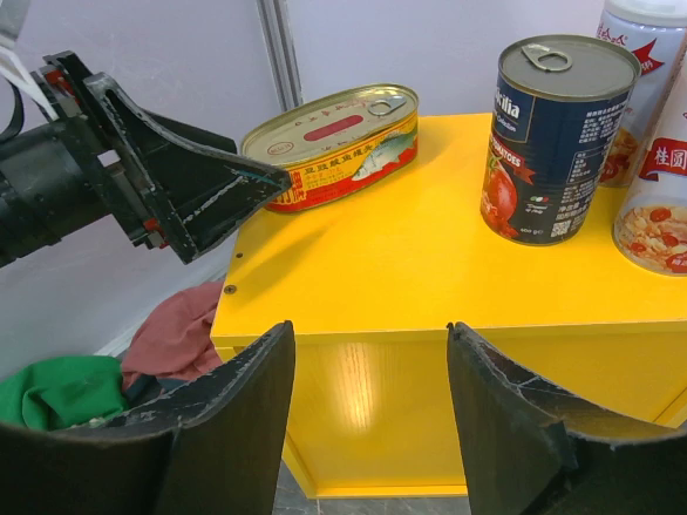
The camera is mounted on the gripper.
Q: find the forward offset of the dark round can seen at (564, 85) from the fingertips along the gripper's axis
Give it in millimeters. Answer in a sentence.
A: The approach depth from the fingertips to the dark round can seen at (564, 85) is about 148 mm.
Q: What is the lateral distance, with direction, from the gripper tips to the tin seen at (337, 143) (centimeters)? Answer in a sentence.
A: The side offset from the fingertips to the tin seen at (337, 143) works out to 2.5 cm left.
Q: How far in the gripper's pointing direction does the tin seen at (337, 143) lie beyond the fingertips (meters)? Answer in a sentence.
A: Along the gripper's pointing direction, the tin seen at (337, 143) lies ahead of the fingertips by 0.209 m.
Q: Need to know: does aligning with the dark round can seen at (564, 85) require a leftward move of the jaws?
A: No.
